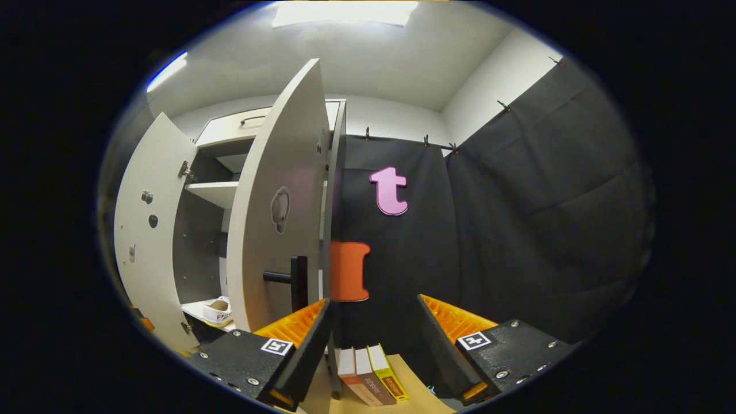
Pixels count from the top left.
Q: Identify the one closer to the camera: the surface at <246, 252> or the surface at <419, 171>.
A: The surface at <246, 252>
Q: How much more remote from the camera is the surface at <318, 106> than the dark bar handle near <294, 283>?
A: Around 147mm
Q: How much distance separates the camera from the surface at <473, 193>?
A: Around 791mm
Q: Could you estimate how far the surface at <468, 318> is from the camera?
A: Around 82mm
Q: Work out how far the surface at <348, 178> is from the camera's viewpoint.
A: Around 902mm
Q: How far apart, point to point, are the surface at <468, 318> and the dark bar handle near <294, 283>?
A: Around 119mm
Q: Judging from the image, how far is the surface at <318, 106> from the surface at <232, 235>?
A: Around 278mm
